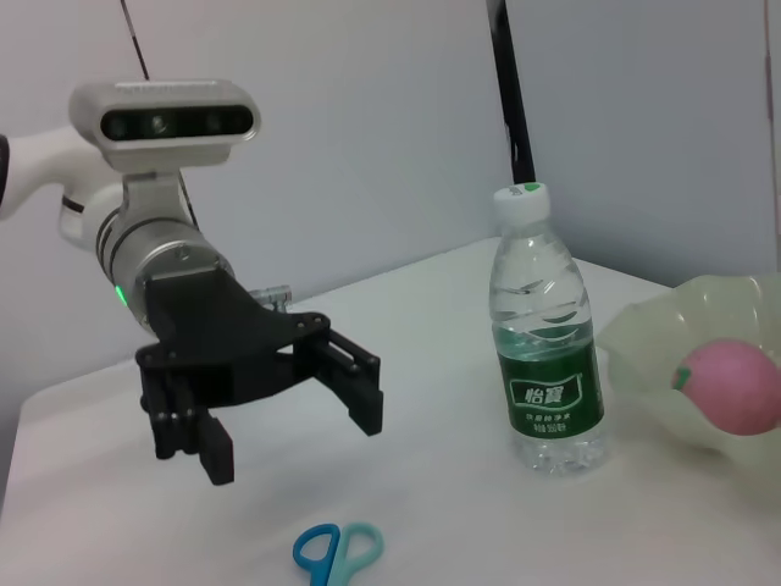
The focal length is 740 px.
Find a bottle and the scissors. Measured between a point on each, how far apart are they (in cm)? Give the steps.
Bottle: at (541, 310), depth ≈ 42.5 cm
Scissors: at (339, 567), depth ≈ 41.7 cm
Gap in the image plane ≈ 18.4 cm
Depth gap = 42.5 − 41.7 = 0.8 cm
Distance = √(gap in the image plane² + depth gap²) = √(18.4² + 0.8²) = 18.4 cm
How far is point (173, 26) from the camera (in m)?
0.758
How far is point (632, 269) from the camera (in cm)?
79.1
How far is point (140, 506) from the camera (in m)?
0.531
